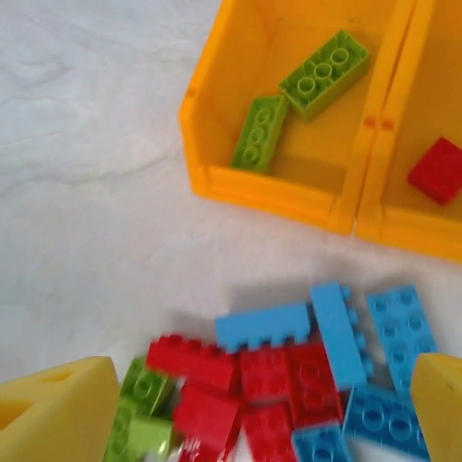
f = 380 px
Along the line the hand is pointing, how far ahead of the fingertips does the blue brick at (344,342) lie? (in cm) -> 11.2 centimetres forward.
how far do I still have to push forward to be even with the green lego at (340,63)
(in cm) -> The green lego at (340,63): 24.3 centimetres.
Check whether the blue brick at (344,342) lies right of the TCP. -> yes
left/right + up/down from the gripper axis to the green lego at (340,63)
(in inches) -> Move 2.4 inches to the right and 2.4 inches up.
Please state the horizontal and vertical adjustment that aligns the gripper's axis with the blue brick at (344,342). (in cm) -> To center the blue brick at (344,342) on the tool axis, the gripper moves 5.2 centimetres to the right and 9.1 centimetres down.
